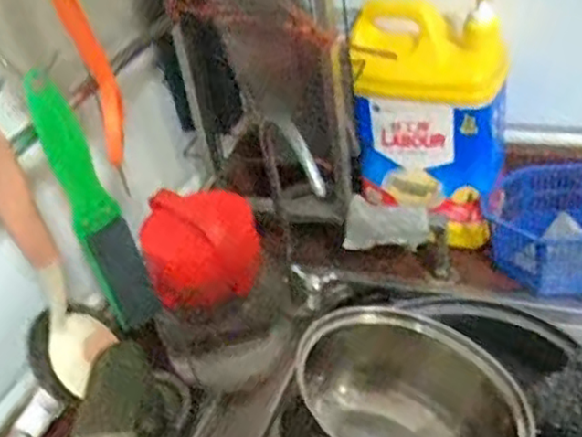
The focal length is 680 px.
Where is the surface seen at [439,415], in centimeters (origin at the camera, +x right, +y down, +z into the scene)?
(12.5, 16.5, 56.5)

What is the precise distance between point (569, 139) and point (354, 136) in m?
0.249

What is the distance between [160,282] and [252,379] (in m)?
0.126

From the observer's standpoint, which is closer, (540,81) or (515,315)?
(515,315)

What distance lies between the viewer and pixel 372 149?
723 millimetres

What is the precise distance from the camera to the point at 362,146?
0.729 metres

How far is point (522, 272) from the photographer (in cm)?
66.5

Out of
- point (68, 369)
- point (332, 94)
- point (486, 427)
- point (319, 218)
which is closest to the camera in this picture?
point (68, 369)

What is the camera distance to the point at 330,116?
642mm

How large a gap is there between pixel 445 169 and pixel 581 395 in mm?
254

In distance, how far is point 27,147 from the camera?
478 millimetres

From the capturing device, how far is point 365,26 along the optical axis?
70.5 centimetres

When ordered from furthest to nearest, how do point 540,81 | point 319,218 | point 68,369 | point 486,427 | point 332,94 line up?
point 540,81, point 319,218, point 332,94, point 486,427, point 68,369

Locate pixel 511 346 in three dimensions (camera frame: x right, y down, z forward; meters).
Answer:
(0.204, 0.119, 0.624)

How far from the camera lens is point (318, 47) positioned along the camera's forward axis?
60.5cm

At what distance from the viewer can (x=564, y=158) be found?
75.4 cm

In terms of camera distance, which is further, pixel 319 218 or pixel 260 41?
pixel 319 218

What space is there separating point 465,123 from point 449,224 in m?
0.125

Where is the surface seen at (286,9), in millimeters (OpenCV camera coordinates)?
(-4, -184, 601)

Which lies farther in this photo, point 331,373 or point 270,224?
point 270,224

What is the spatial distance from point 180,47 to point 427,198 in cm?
29.7

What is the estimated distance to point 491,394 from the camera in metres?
0.545

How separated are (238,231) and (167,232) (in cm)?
5.6
